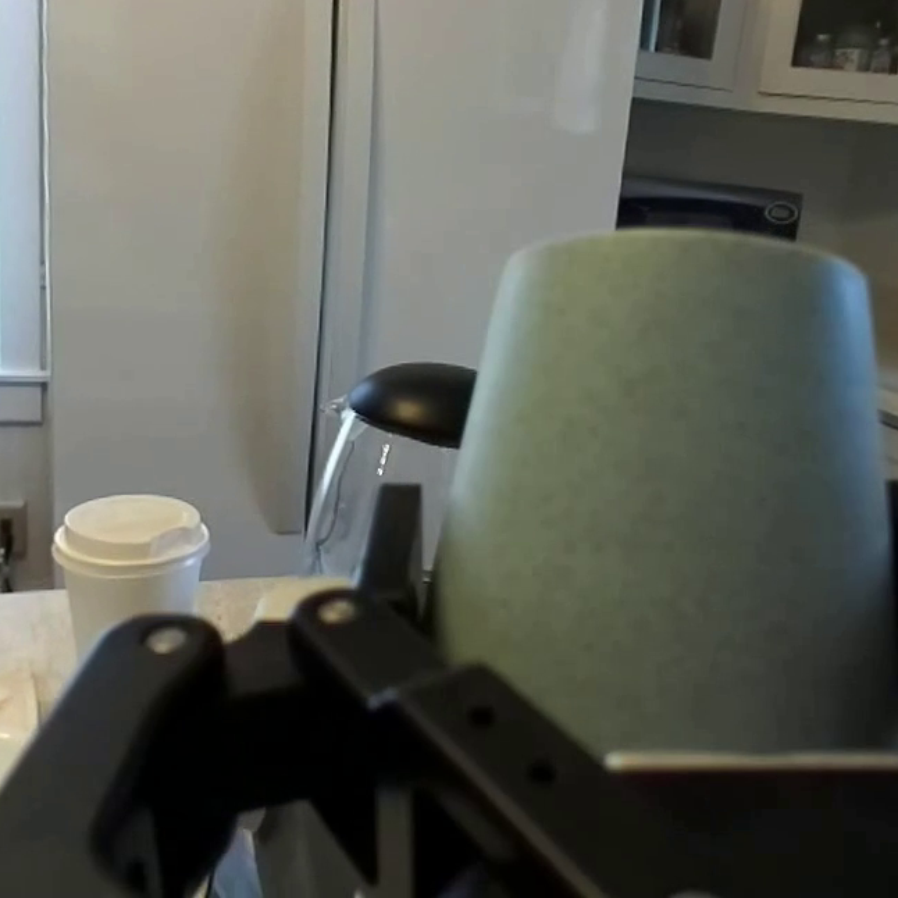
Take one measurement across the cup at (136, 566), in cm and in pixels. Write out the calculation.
True span ≈ 8.0 cm
Opposite edges: (64, 584), (207, 549)
Span in the image = sqrt((207 - 64)^2 + (584 - 549)^2) = 147 px
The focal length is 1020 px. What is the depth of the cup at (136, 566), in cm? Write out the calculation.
Depth = focal length * true span / span in the image = 1020 * 8.0 / 147 = 55.5 cm
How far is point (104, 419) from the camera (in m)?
1.508
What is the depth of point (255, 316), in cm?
150.7
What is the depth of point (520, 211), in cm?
155.4
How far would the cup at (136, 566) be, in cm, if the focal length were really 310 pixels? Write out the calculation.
Depth = focal length * true span / span in the image = 310 * 8.0 / 147 = 16.9 cm
